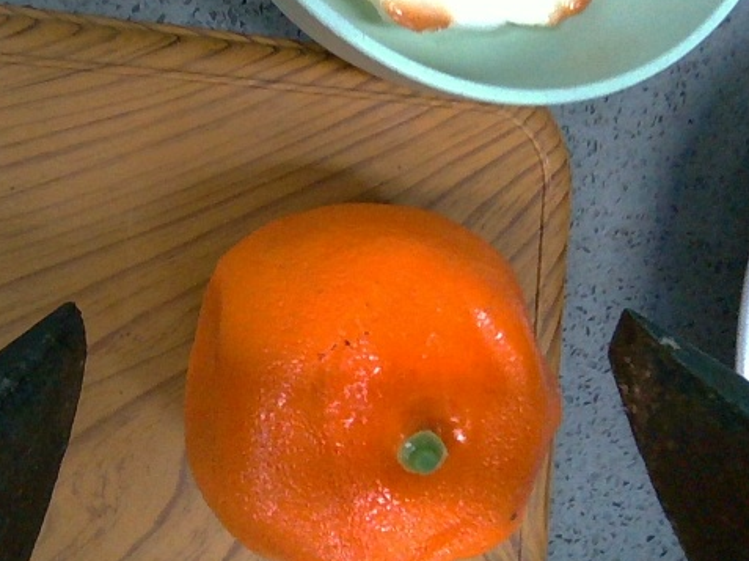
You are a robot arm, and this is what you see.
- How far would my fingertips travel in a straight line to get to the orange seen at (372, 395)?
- 1.1 cm
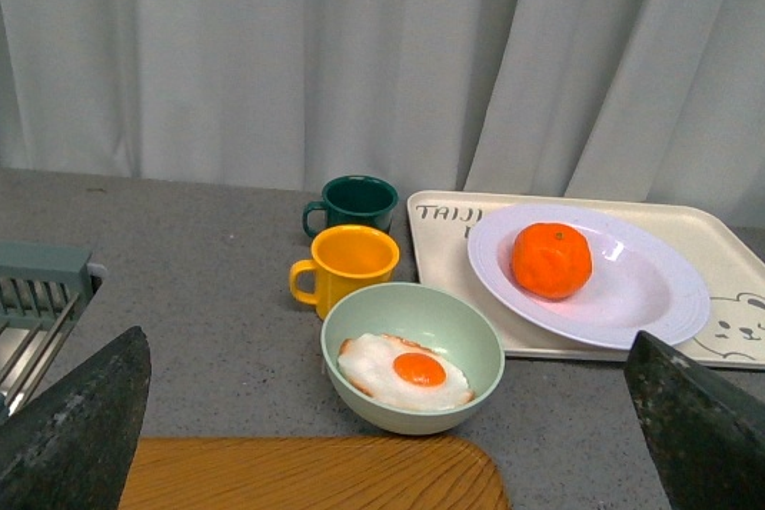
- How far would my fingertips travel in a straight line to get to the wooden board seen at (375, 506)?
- 29.4 cm
